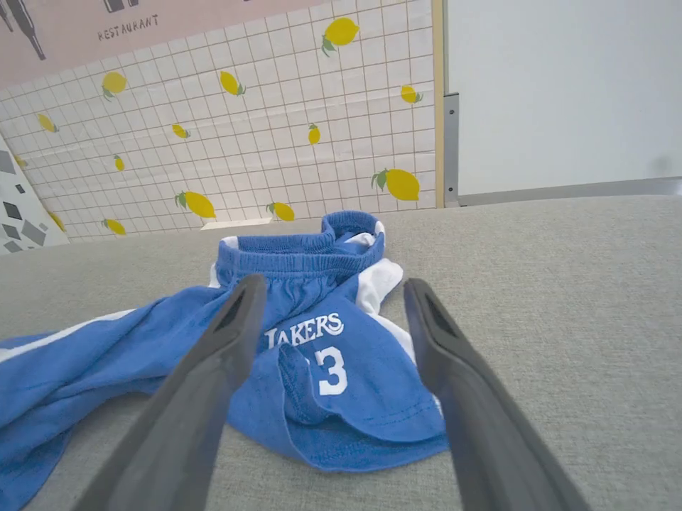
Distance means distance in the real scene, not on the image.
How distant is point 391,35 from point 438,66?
0.116m

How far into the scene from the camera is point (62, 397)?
0.640ft

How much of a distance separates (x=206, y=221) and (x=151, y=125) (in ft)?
0.966

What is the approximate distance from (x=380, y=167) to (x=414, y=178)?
87 mm

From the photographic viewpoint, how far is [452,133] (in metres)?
0.955

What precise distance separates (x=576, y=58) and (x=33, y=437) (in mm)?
1121

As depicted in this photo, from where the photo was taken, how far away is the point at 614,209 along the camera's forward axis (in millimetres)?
358

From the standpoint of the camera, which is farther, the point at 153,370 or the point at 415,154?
the point at 415,154

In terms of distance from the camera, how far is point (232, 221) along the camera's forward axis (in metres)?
1.002

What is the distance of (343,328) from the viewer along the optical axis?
223mm

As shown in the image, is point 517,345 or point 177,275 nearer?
point 517,345

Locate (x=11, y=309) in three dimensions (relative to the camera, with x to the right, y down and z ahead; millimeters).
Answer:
(-357, 58, 352)

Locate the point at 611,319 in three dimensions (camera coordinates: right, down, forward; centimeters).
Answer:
(17.1, 4.0, 22.8)

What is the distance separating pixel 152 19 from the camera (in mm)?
747

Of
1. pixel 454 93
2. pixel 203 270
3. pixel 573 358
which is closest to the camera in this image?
pixel 573 358

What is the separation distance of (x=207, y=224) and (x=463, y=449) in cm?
106.0

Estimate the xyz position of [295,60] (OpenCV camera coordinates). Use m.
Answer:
(-0.099, -0.429, 0.761)

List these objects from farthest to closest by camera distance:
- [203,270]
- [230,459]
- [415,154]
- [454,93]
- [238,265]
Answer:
1. [454,93]
2. [415,154]
3. [203,270]
4. [238,265]
5. [230,459]

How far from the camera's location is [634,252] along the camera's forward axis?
28.6 centimetres

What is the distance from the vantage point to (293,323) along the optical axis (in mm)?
229

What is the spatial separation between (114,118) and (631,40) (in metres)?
1.266

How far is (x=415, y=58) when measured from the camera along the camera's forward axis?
28.70 inches

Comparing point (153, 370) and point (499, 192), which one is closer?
point (153, 370)
